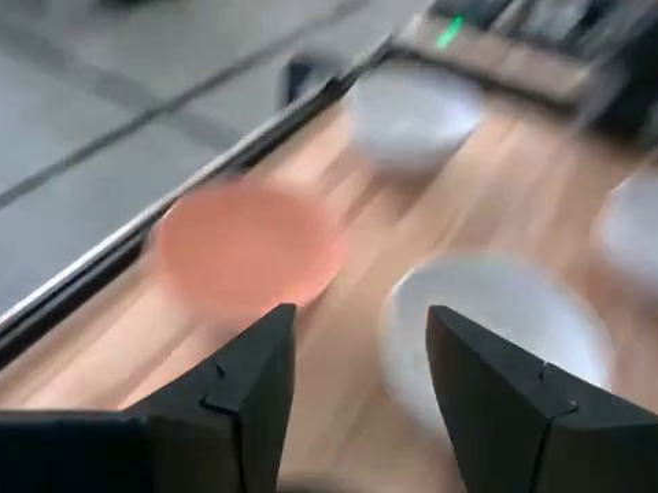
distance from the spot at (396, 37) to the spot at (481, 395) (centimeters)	81.3
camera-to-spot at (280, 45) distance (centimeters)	269.0
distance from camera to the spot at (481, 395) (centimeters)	7.7
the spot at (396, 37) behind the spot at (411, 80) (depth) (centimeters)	22.8
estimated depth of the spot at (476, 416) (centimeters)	8.0
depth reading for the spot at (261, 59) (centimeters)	254.9
